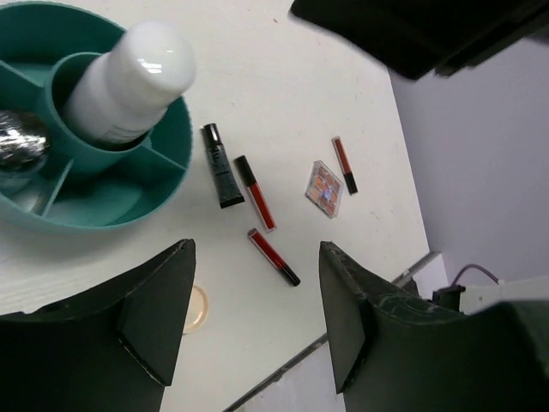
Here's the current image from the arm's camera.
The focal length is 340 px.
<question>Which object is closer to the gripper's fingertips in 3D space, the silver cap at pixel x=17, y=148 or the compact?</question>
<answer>The silver cap</answer>
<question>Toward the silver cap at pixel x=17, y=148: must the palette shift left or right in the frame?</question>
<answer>Left</answer>
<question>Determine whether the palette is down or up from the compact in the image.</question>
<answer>Up</answer>
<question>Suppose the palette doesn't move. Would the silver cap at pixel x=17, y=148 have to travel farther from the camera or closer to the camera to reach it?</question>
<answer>Farther</answer>
